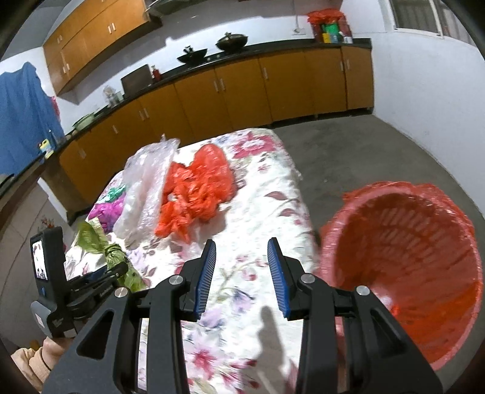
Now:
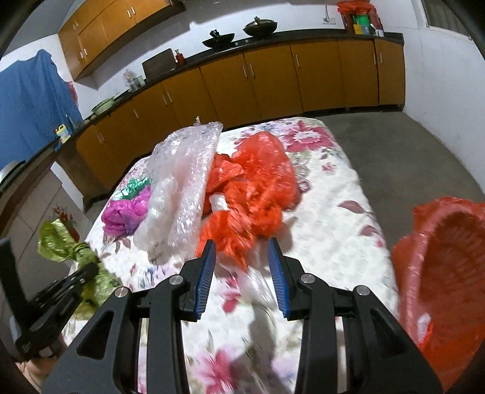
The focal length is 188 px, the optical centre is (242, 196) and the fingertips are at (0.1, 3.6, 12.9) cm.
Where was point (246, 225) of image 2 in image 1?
[183, 207]
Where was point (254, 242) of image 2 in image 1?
[191, 220]
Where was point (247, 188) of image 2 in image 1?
[190, 185]
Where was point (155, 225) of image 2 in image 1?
[129, 216]
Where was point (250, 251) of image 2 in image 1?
[190, 228]
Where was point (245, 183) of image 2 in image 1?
[190, 183]
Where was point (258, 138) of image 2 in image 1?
[203, 149]
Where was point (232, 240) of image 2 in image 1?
[176, 221]
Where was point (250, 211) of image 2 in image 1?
[190, 200]
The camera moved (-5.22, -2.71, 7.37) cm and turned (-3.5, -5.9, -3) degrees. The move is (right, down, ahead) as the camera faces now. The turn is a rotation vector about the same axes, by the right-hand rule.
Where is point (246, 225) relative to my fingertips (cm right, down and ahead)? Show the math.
Match in image 1: (183, 207)
Lens distortion: small
Corrected for the turn = (183, 207) rotated by (3.5, 5.9, 3) degrees = (204, 193)
Disparity in x = 204 - 246 = -42 px
Pixels from centre = 204 - 242 = -38 px
Depth = (focal length * move right - pixels from centre * move ahead) / disparity = (188 * (-5.22) - (-38) * 7.37) / (-42) = (-981.36 - (-280.06)) / (-42) = -701.3 / (-42) = 16.7 cm
Right of the camera = (x - centre x) * depth / focal length = (246 - 242) * 16.7 / 188 = 0.4 cm
Down from the camera = (y - centre y) * depth / focal length = (225 - 196) * 16.7 / 188 = 2.6 cm
Offset = (right, down, depth) - fingertips = (0.4, 2.6, 16.7) - (0.1, 3.6, 12.9) = (0.3, -1.0, 3.8) cm
Between the fingers? no
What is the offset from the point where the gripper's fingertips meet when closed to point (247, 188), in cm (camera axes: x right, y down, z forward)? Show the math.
Match in image 1: (190, 185)
Lens distortion: small
Corrected for the turn = (190, 185) rotated by (3.5, 5.9, 3) degrees = (211, 172)
Disparity in x = 211 - 247 = -36 px
Pixels from centre = 211 - 242 = -31 px
Depth = (focal length * move right - pixels from centre * move ahead) / disparity = (188 * (-5.22) - (-31) * 7.37) / (-36) = (-981.36 - (-228.47)) / (-36) = -752.89 / (-36) = 20.9 cm
Right of the camera = (x - centre x) * depth / focal length = (247 - 242) * 20.9 / 188 = 0.6 cm
Down from the camera = (y - centre y) * depth / focal length = (188 - 196) * 20.9 / 188 = -0.9 cm
Offset = (right, down, depth) - fingertips = (0.6, -0.9, 20.9) - (0.1, 3.6, 12.9) = (0.5, -4.5, 8.0) cm
Between the fingers? no
